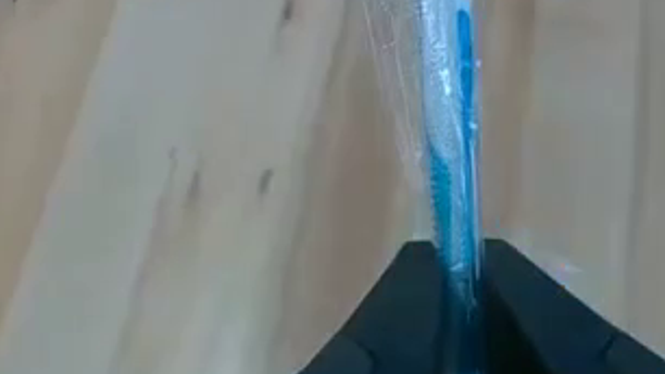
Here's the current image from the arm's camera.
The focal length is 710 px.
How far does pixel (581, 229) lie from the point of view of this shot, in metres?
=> In this image, the depth of pixel (581, 229) is roughly 0.253 metres.
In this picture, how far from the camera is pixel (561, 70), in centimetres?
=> Measured from the camera, pixel (561, 70) is 27.3 centimetres away.
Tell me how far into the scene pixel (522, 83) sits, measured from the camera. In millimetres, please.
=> The range from the camera to pixel (522, 83) is 274 millimetres.
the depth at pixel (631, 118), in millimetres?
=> Pixel (631, 118) has a depth from the camera of 264 millimetres.
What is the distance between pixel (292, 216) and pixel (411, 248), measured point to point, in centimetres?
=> The Euclidean distance from pixel (292, 216) to pixel (411, 248) measures 16.7 centimetres.
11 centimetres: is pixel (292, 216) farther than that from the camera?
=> yes
